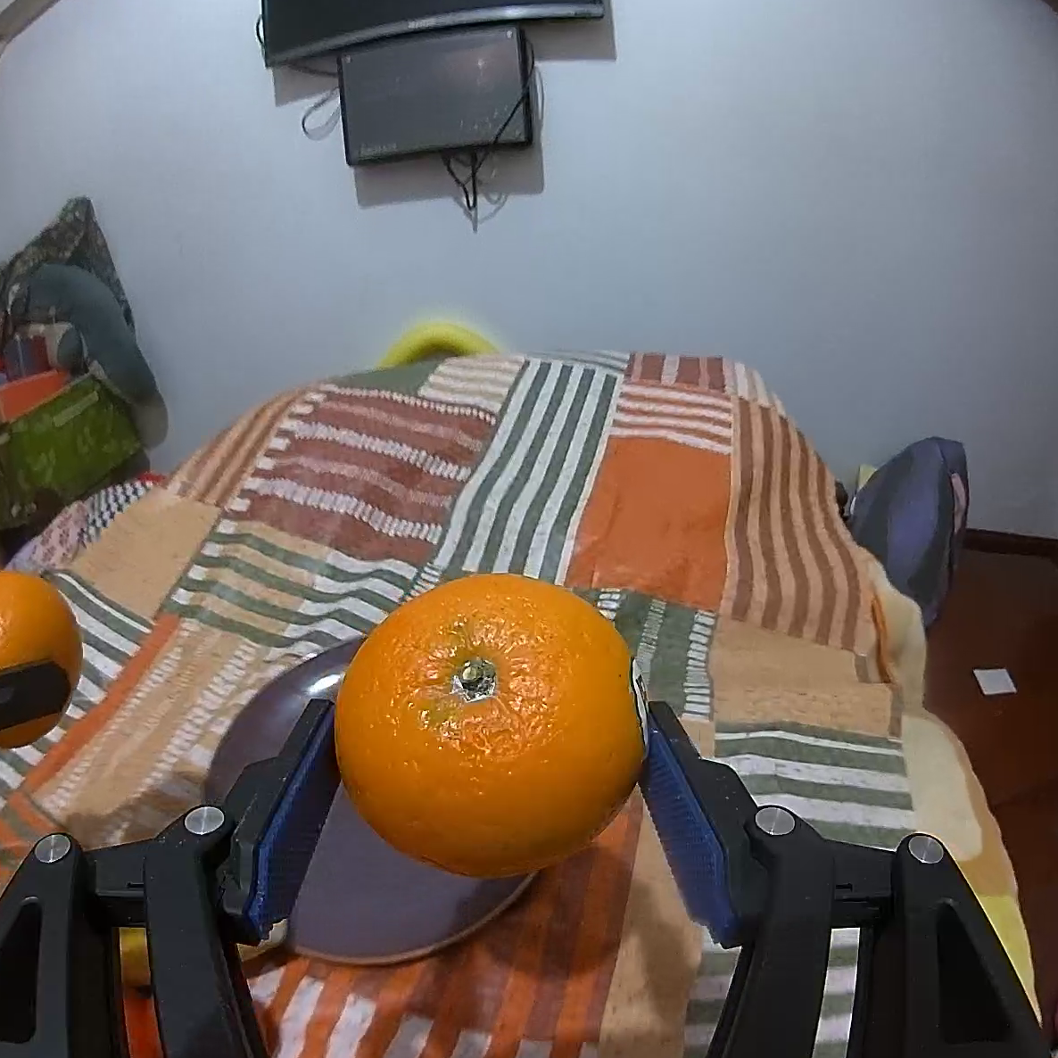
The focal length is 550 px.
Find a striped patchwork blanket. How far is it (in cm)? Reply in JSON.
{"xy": [657, 486], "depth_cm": 43.2}
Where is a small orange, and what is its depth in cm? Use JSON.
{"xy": [488, 716], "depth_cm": 9.0}
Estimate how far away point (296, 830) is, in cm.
8.0
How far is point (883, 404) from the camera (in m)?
1.073
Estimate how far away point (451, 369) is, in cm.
55.7
